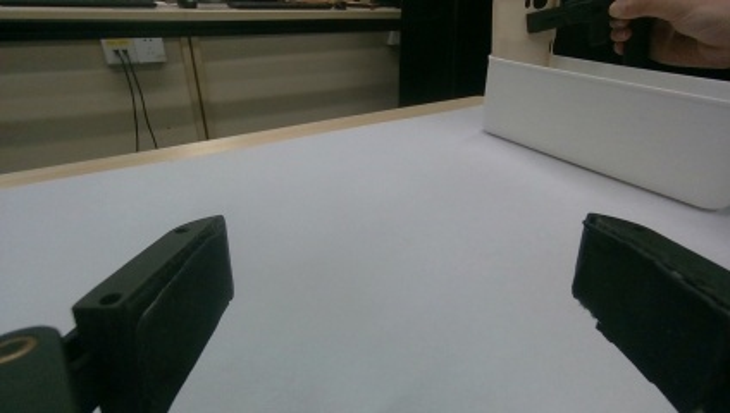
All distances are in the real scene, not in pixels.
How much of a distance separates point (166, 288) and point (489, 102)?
0.46m

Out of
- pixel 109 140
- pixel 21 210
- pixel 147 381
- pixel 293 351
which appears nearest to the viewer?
pixel 147 381

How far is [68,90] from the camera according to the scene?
113.5 centimetres

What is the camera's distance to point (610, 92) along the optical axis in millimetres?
352

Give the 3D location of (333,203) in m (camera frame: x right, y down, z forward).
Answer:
(-0.028, -0.003, 0.321)

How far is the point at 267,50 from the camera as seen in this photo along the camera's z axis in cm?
146.6

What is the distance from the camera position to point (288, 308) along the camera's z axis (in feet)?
0.71

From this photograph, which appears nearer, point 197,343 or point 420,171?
point 197,343

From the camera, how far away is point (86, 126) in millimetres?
1201

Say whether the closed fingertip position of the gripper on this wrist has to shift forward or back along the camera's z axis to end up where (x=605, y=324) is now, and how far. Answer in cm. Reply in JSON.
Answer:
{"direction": "back", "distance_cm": 3.0}

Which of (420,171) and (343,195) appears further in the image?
(420,171)

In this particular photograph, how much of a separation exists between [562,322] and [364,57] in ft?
5.55

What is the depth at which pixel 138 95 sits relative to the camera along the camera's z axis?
125.1 centimetres

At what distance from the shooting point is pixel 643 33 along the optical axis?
0.42 m

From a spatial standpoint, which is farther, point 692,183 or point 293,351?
point 692,183

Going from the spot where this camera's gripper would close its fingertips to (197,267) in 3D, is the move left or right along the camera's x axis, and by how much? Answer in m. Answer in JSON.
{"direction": "left", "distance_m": 0.044}

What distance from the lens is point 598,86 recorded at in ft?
1.18

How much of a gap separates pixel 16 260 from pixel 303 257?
0.18 metres

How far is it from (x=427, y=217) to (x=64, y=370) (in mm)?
273

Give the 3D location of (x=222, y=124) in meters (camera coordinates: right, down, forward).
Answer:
(-0.568, -0.328, 1.485)

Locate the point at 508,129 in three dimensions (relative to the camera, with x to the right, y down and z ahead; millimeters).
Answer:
(174, -94, 453)

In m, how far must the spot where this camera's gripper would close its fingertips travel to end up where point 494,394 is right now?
0.11

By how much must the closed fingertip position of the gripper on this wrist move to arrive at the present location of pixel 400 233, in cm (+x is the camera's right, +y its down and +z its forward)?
(1.7, 1.3, 17.4)

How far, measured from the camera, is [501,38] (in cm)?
46.3

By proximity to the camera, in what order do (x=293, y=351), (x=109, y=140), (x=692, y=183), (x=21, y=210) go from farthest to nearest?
(x=109, y=140) → (x=692, y=183) → (x=21, y=210) → (x=293, y=351)

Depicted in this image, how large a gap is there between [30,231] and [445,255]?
0.30 meters

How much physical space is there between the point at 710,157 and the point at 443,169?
22.2cm
